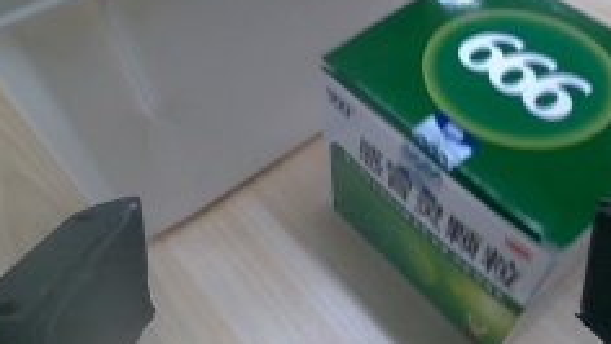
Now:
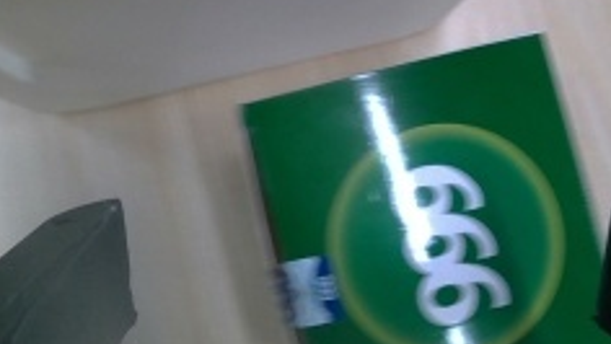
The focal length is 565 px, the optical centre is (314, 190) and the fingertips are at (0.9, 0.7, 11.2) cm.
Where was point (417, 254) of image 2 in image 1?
[504, 86]
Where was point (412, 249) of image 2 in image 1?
[498, 84]
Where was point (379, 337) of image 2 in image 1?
[512, 144]
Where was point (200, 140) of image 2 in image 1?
[279, 215]
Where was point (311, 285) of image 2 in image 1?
[441, 133]
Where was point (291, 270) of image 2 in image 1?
[419, 132]
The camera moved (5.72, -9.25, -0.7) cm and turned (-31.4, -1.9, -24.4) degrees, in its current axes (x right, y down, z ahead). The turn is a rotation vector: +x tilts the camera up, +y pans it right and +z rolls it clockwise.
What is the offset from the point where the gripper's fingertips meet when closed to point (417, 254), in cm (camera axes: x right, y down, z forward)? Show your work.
Match in image 1: (504, 86)
Lens distortion: small
Corrected for the turn = (504, 86) rotated by (31.4, 1.9, 24.4) degrees = (687, -172)
Shift in y = -172 − 254 = -426 px
Pixels from centre = -172 − 190 = -362 px
Depth = (focal length × move down − pixels from centre × move ahead) ÷ shift = (565 × (-9.25) − (-362) × (-0.7)) ÷ (-426) = (-5226.25 − 253.4) ÷ (-426) = -5479.65 ÷ (-426) = 12.9 cm
Right of the camera = (x − centre x) × depth ÷ focal length = (417 − 314) × 12.9 ÷ 565 = 2.4 cm
Down from the camera = (y − centre y) × depth ÷ focal length = (254 − 190) × 12.9 ÷ 565 = 1.5 cm
From the fingertips = (right, down, depth) − fingertips = (2.4, 1.5, 12.9) − (0.9, 0.7, 11.2) = (1.5, 0.8, 1.7) cm
Between the fingers? maybe
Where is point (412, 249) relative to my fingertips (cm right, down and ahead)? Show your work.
Match in image 1: (498, 84)
Lens distortion: small
Corrected for the turn = (498, 84) rotated by (31.4, 1.9, 24.4) degrees = (682, -178)
Shift in y = -178 − 249 = -427 px
Pixels from centre = -178 − 190 = -368 px
Depth = (focal length × move down − pixels from centre × move ahead) ÷ shift = (565 × (-9.25) − (-368) × (-0.7)) ÷ (-427) = (-5226.25 − 257.6) ÷ (-427) = -5483.85 ÷ (-427) = 12.8 cm
Right of the camera = (x − centre x) × depth ÷ focal length = (412 − 314) × 12.8 ÷ 565 = 2.2 cm
Down from the camera = (y − centre y) × depth ÷ focal length = (249 − 190) × 12.8 ÷ 565 = 1.3 cm
From the fingertips = (right, down, depth) − fingertips = (2.2, 1.3, 12.8) − (0.9, 0.7, 11.2) = (1.3, 0.6, 1.6) cm
Between the fingers? maybe
